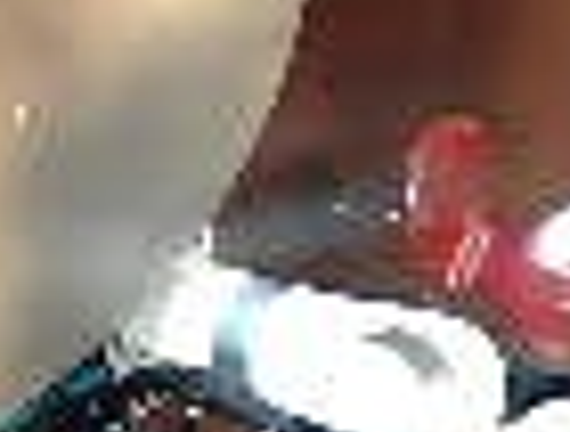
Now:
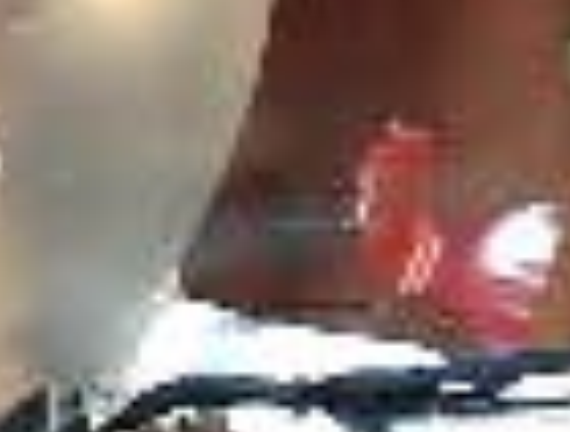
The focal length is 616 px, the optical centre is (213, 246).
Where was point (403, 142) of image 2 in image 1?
[452, 136]
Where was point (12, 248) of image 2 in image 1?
[36, 213]
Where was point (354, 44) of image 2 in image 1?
[406, 37]
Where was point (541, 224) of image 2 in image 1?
out of view
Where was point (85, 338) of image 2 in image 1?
[107, 307]
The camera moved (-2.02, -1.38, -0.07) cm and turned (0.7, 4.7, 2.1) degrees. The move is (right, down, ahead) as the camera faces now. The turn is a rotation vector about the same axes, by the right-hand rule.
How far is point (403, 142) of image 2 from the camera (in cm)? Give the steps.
Match in image 1: (452, 136)
Lens distortion: too large to triangulate
Estimated depth ≈ 156.7 cm
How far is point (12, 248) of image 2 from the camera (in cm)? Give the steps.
Match in image 1: (36, 213)
Lens distortion: too large to triangulate
Estimated depth ≈ 39.3 cm
